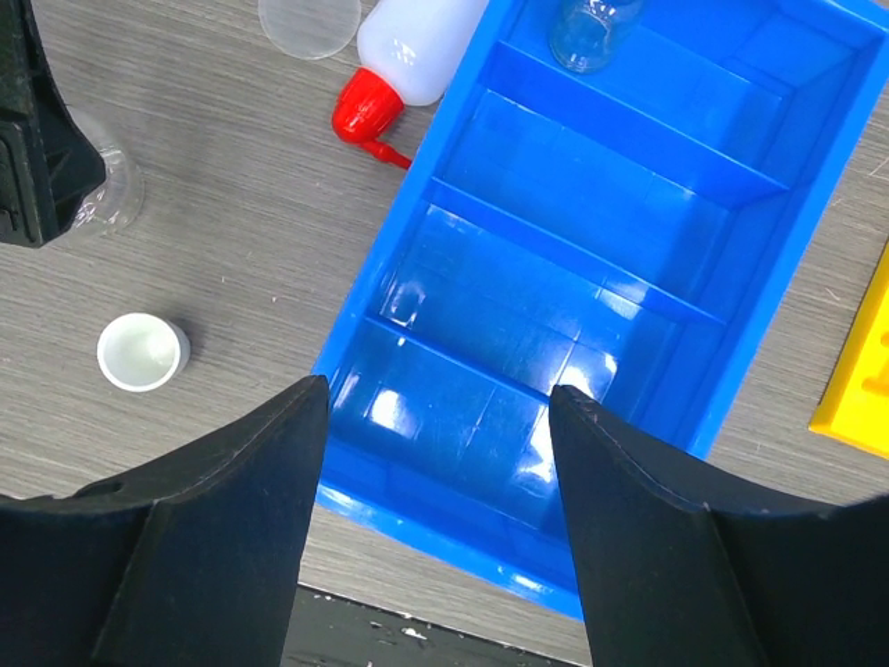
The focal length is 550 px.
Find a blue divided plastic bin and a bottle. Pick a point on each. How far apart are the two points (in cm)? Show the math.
Blue divided plastic bin: pixel (593, 232), depth: about 35.1 cm
Bottle: pixel (591, 28), depth: about 30.8 cm
Offset in the image plane: about 11.0 cm
Depth offset = 35.1 - 30.8 = 4.3 cm
Straight-line distance = sqrt(offset in the image plane^2 + depth offset^2) = sqrt(11.0^2 + 4.3^2) = 11.8 cm
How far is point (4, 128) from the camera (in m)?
0.192
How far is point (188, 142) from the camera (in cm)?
34.2
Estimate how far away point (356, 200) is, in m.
0.348
